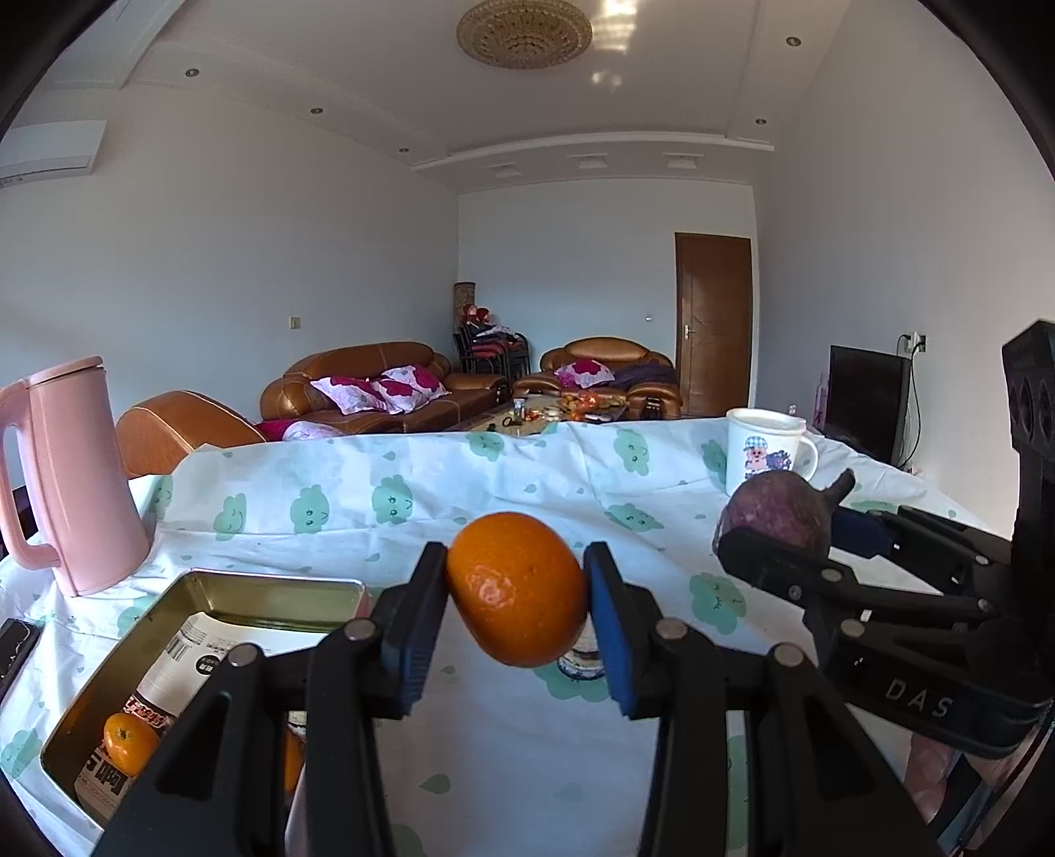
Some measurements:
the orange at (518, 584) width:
3.4 cm
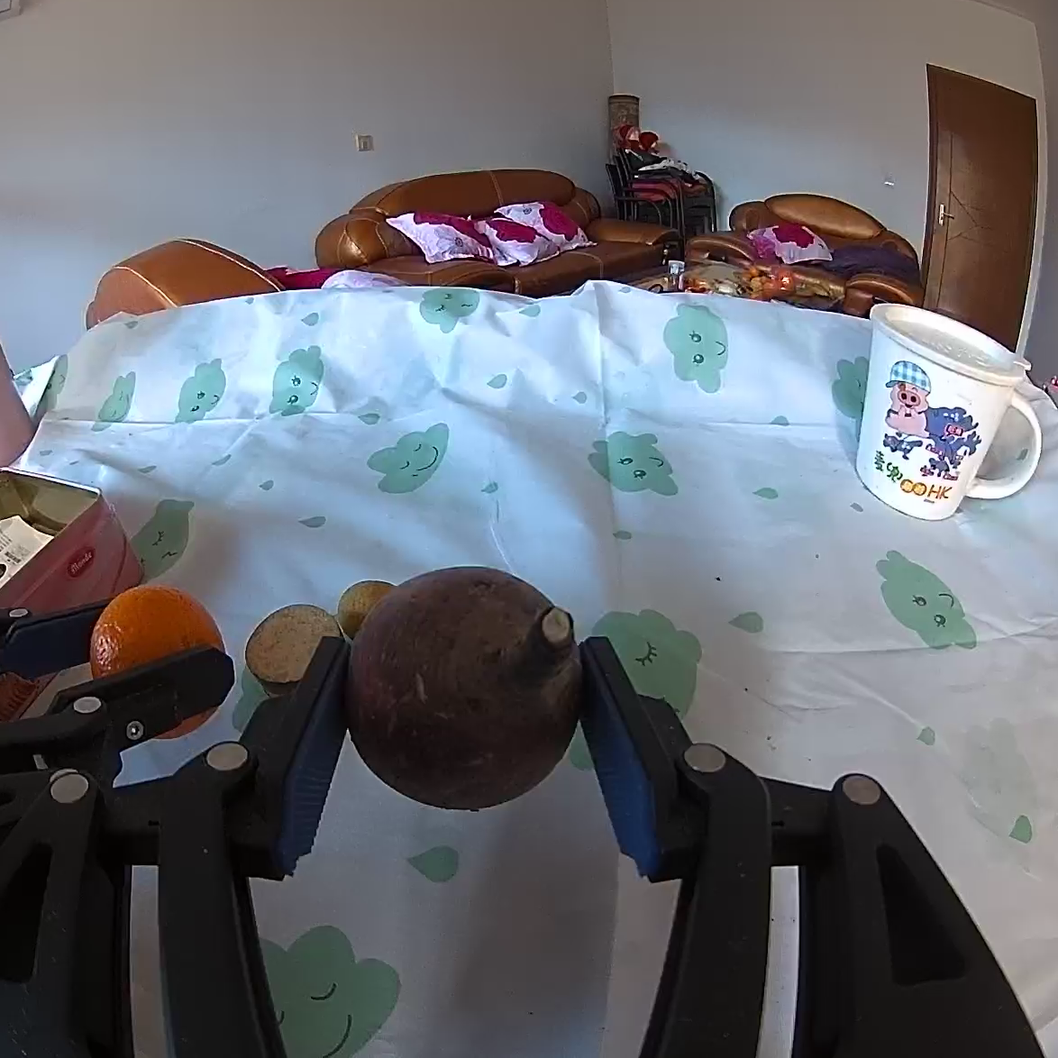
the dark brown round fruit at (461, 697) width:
4.3 cm
